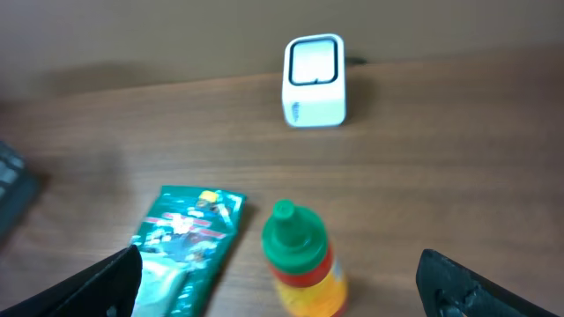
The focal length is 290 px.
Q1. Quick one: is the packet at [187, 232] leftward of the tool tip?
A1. yep

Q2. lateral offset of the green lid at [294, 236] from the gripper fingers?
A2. To be in line with the green lid at [294, 236], the fingertips should slide 0.009 m to the right.

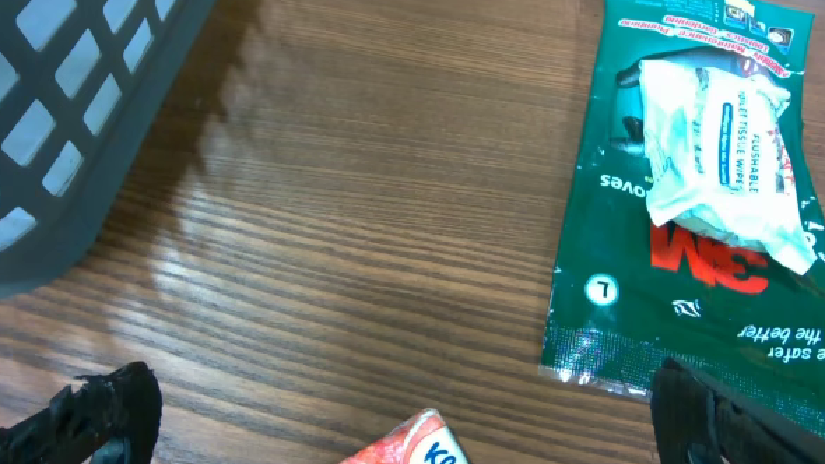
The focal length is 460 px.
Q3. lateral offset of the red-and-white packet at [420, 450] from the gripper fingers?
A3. To be in line with the red-and-white packet at [420, 450], the fingertips should slide 0.002 m to the right.

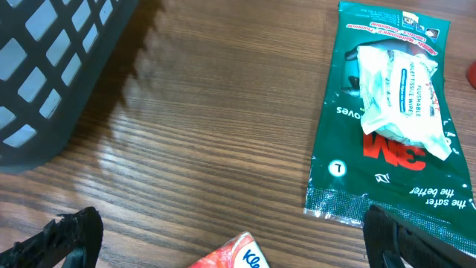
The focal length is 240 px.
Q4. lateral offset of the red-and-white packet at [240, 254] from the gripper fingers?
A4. To be in line with the red-and-white packet at [240, 254], the fingertips should slide 0.002 m to the right.

